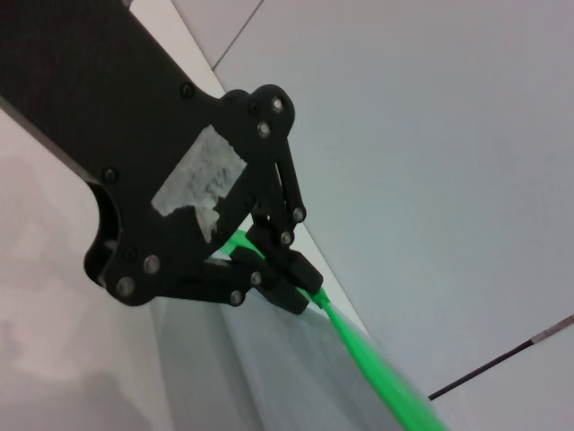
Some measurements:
point column 258, row 48 distance from viewpoint (cm) ... 55.5
estimated 3D distance, point column 418, row 91 to point column 403, row 197 (cm) ... 8.7
point column 313, row 69 depth from viewpoint (cm) ... 51.1
point column 471, row 122 range from camera (cm) ... 41.5
3D dist point column 471, row 122 to point column 265, row 26 (cm) ... 24.3
farther of point column 265, row 26 and point column 418, row 91 ... point column 265, row 26
